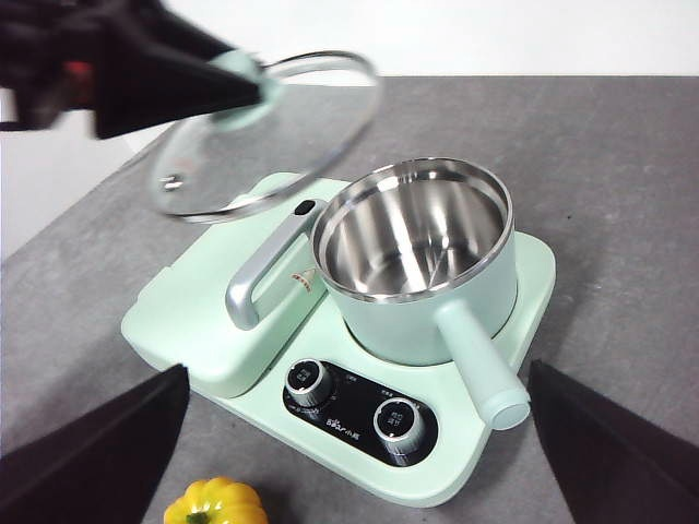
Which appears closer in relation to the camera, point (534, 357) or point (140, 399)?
point (140, 399)

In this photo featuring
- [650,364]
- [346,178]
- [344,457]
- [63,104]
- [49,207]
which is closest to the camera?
[63,104]

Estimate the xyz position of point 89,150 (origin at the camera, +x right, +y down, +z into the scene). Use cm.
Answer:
(-67.8, -27.9, 124.8)

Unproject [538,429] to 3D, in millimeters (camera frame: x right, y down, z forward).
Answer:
(42, 39, 115)

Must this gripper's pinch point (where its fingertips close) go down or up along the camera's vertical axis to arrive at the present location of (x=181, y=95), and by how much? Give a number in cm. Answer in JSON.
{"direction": "up", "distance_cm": 11.7}

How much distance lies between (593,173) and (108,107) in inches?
19.52

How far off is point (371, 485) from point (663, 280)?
311 mm

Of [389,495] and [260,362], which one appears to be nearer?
[389,495]

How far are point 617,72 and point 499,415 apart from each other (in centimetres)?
59.4

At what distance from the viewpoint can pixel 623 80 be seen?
2.173 feet

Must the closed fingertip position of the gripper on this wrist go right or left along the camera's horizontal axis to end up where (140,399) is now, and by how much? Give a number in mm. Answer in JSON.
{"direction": "left", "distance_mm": 45}

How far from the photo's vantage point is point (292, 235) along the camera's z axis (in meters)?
0.432

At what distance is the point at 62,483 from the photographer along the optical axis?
0.256 ft

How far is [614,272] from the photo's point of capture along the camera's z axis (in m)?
0.459

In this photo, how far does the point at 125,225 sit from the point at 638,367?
27.99 inches

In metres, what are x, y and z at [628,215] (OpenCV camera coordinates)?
(0.273, -0.045, 0.500)

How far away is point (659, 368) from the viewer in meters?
0.387

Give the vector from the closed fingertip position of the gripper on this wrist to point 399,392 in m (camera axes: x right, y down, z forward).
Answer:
(0.030, 0.071, 0.252)

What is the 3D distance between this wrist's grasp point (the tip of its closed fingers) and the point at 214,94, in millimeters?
201

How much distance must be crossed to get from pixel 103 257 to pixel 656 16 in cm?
80.7

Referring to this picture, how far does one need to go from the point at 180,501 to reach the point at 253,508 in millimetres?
57

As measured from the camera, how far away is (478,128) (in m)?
0.681

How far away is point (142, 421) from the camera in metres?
0.100

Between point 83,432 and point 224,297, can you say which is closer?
point 83,432

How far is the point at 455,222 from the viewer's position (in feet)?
1.341

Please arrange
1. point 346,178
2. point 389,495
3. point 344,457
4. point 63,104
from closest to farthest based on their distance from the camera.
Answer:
point 63,104 < point 389,495 < point 344,457 < point 346,178

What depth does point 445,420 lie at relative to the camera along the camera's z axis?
0.350 meters
